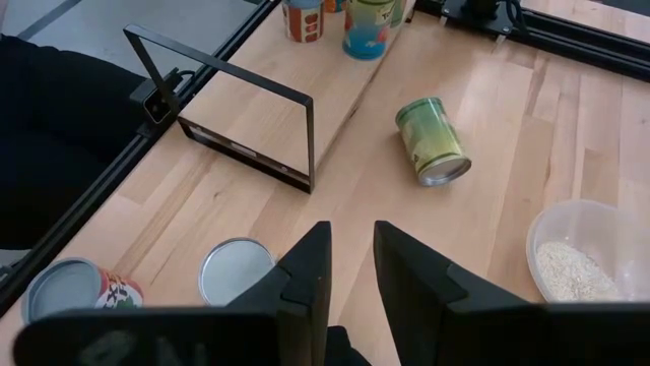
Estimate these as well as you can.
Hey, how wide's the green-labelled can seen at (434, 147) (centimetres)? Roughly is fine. 6
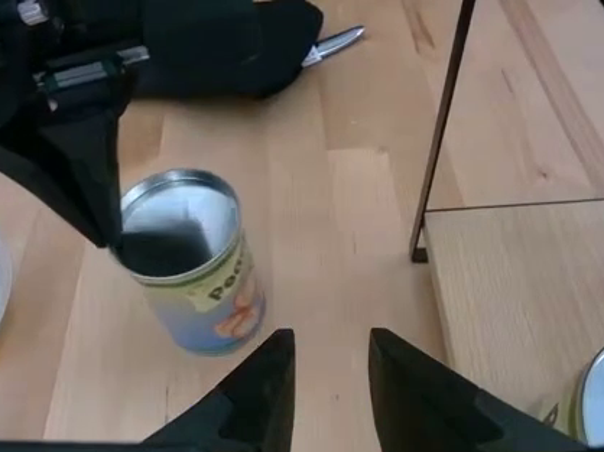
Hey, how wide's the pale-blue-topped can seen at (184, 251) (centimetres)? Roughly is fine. 6
